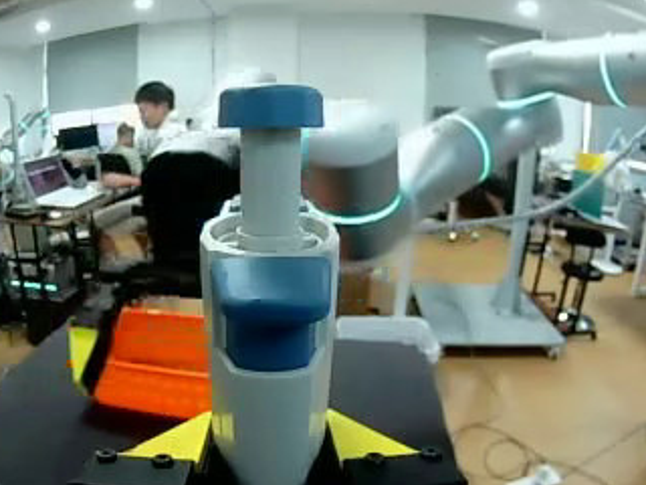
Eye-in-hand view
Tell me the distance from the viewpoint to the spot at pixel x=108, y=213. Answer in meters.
Looks like 2.5 metres.
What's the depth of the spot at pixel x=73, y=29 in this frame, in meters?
It's 4.5 metres away.
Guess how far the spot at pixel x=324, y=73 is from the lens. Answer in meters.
I'd estimate 5.0 metres.
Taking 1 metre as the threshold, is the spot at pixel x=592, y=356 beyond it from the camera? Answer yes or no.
yes
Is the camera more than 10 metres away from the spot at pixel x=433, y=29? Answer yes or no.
no
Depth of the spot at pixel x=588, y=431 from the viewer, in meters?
Roughly 1.5 metres from the viewpoint.
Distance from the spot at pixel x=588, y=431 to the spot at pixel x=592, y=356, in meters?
About 0.7 metres.
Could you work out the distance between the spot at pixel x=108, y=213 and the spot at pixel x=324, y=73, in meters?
That's roughly 3.4 metres.
